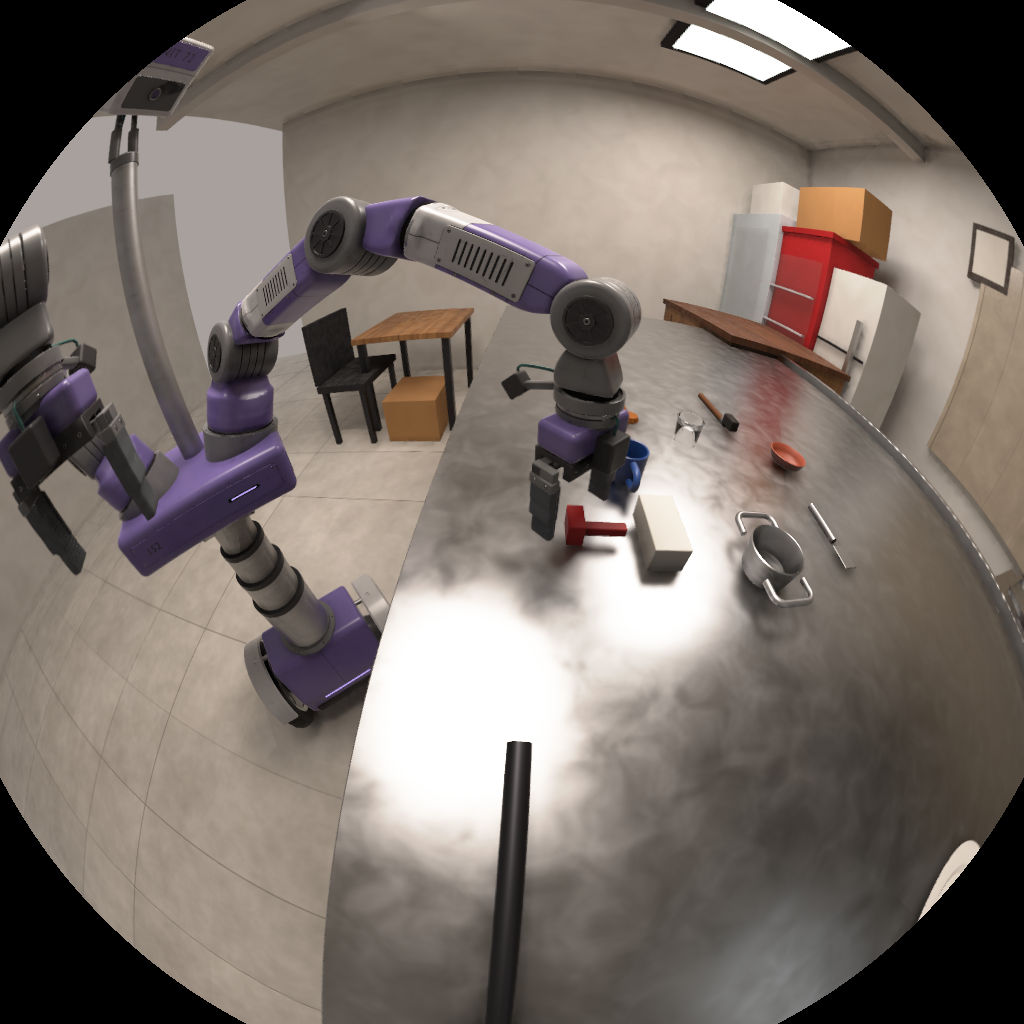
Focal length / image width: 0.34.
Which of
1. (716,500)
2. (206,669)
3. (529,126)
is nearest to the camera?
(716,500)

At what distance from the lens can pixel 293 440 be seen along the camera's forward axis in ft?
7.981

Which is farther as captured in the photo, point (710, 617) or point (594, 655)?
point (710, 617)

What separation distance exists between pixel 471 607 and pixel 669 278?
3.563m

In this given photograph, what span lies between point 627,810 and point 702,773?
3.10 inches

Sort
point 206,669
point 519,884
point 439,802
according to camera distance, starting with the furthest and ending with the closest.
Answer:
point 206,669 > point 439,802 > point 519,884

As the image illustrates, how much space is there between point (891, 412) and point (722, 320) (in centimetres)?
168.4

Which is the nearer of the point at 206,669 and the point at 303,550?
the point at 206,669

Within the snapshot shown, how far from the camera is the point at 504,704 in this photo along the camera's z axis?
284 millimetres

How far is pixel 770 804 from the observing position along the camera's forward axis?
0.178 meters

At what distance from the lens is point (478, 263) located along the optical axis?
0.247 m

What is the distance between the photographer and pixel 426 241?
0.814ft

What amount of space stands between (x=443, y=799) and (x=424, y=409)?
221.4 centimetres

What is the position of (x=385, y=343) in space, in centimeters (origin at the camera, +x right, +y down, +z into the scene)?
(-133.7, -178.1, 321.4)

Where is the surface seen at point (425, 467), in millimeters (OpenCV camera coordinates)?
(-540, -278, 2114)

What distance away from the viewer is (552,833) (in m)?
0.195

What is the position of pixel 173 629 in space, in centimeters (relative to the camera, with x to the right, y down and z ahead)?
(-179.6, 62.4, 114.1)

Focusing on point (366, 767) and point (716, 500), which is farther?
point (716, 500)

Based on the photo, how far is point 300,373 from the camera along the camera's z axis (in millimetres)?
3736

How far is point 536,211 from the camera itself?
7.431ft

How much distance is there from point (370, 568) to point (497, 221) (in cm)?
302.8

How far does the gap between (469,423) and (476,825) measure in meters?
0.623

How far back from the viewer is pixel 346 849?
0.168 metres
